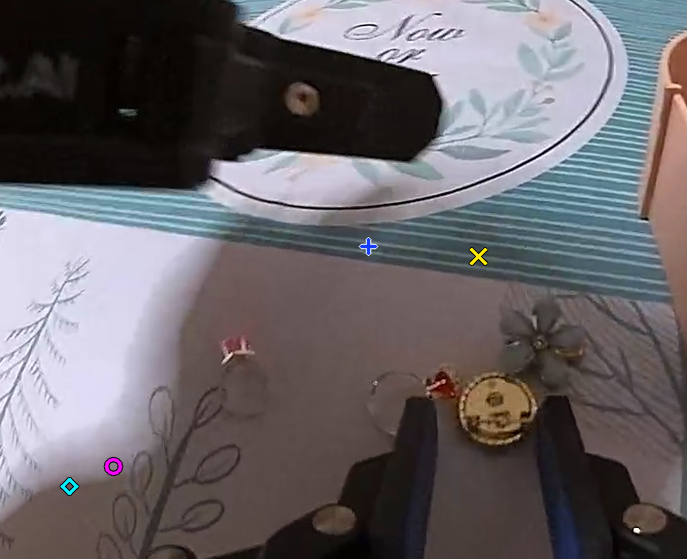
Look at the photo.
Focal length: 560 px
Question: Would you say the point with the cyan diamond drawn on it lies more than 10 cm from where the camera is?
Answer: Yes

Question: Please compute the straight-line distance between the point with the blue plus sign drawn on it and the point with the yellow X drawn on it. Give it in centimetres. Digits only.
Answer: 3.3

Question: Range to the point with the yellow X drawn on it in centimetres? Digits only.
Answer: 15.6

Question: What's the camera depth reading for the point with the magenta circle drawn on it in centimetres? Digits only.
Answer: 14.7

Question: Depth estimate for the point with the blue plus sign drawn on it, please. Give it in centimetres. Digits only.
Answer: 16.8

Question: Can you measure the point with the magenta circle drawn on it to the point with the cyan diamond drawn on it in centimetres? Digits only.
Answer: 1.8

